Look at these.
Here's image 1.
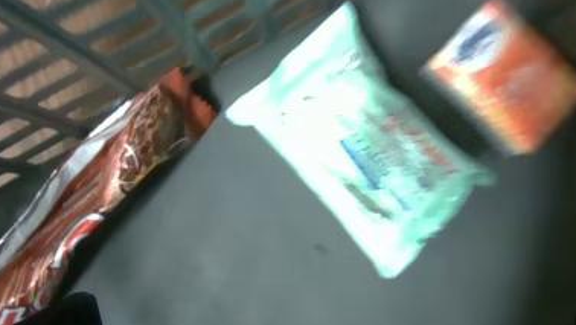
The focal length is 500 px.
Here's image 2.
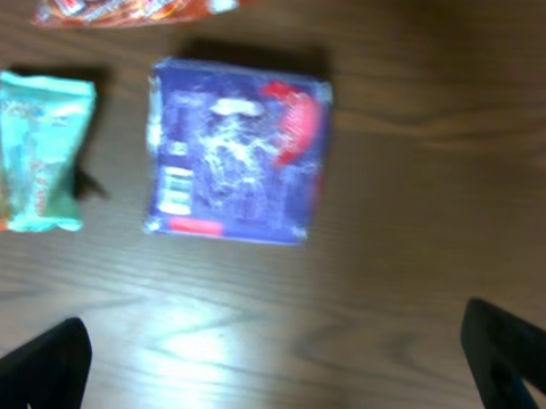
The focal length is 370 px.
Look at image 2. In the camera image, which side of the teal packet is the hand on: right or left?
right

